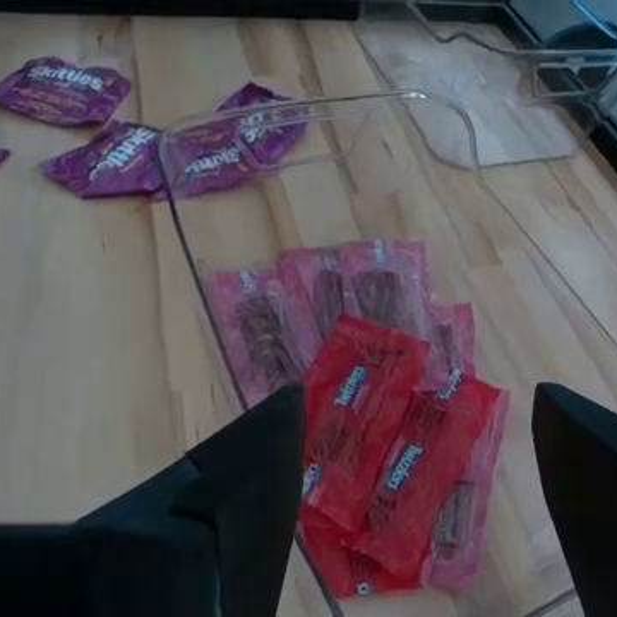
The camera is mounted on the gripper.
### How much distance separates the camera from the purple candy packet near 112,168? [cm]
37.8 cm or so.

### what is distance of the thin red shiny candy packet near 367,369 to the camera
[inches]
Around 11.7 in.

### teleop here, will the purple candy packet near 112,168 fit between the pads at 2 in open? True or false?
False

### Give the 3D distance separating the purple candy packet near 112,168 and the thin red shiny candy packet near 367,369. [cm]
The distance is about 22.9 cm.

